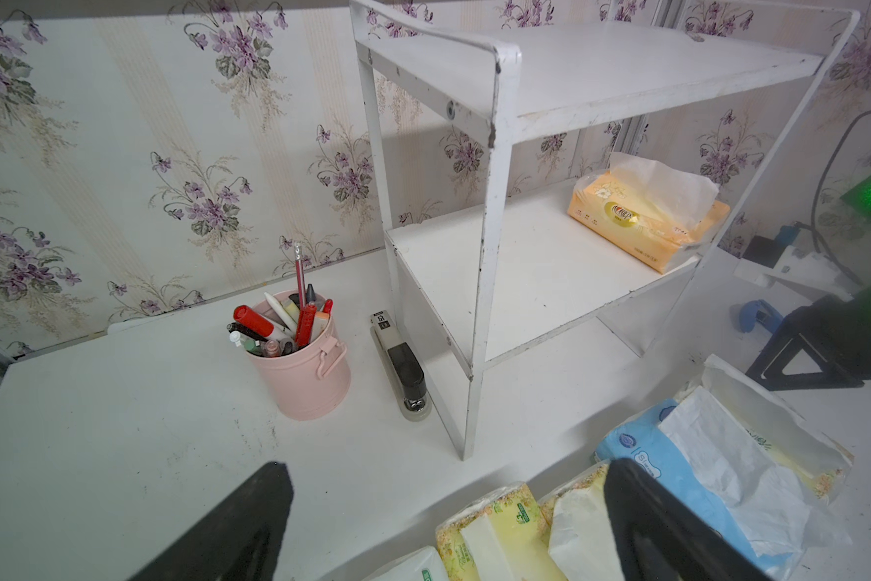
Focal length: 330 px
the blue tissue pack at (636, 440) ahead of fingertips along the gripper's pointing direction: 0.166 metres
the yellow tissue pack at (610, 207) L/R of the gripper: right
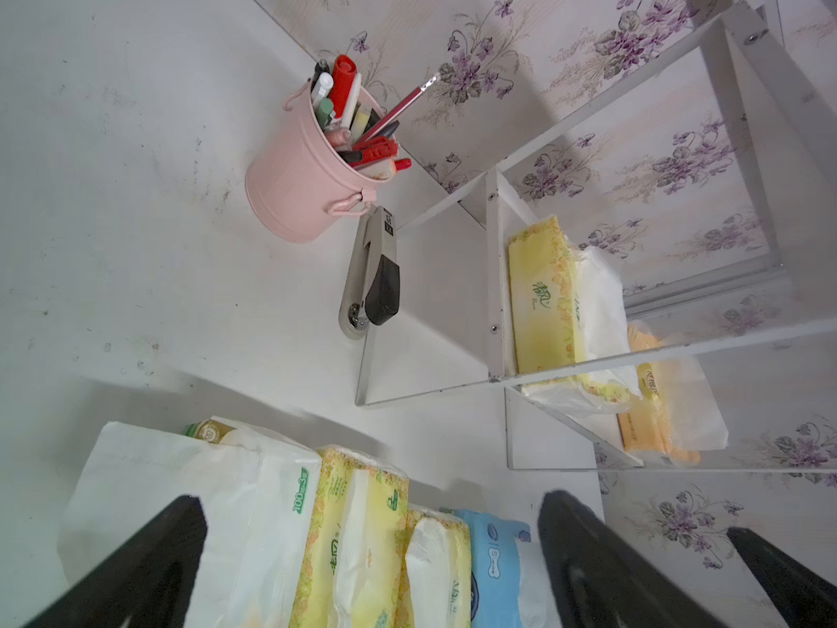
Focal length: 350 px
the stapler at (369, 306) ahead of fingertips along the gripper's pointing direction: 0.245 metres
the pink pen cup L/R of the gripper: left
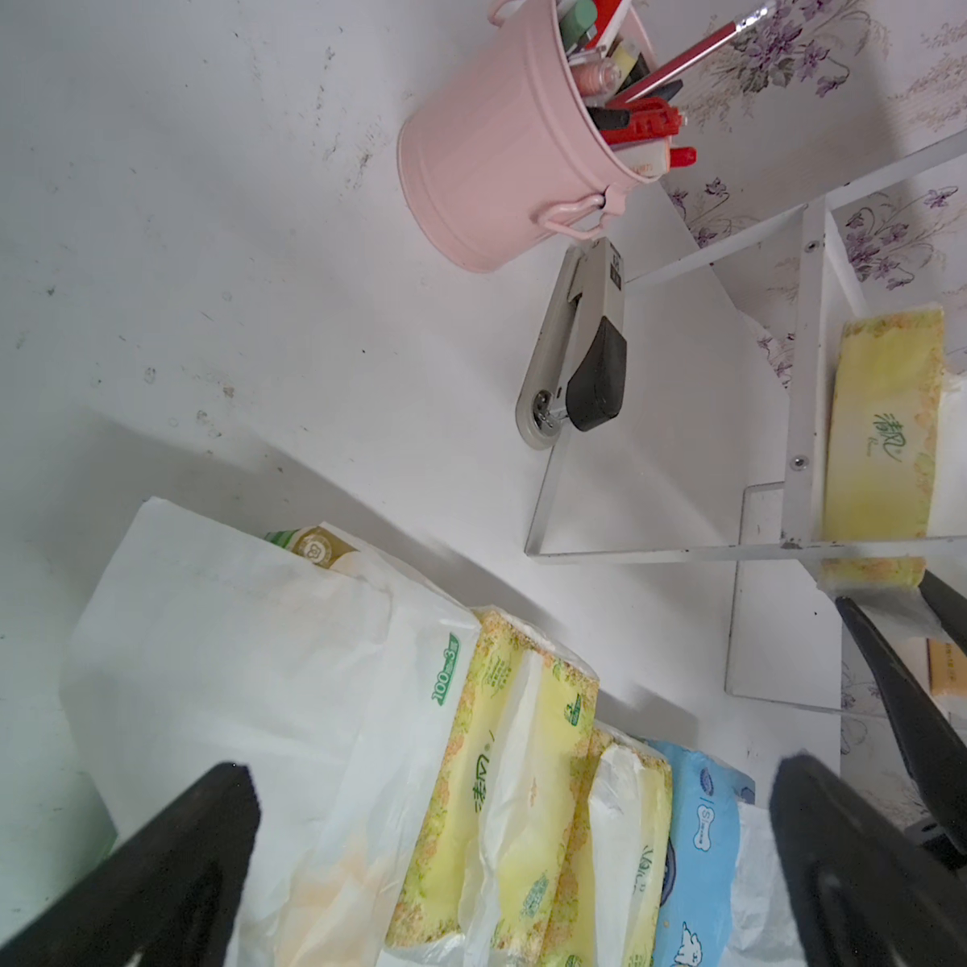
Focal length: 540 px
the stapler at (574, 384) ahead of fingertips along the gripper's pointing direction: 0.248 metres
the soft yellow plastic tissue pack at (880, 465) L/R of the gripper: right
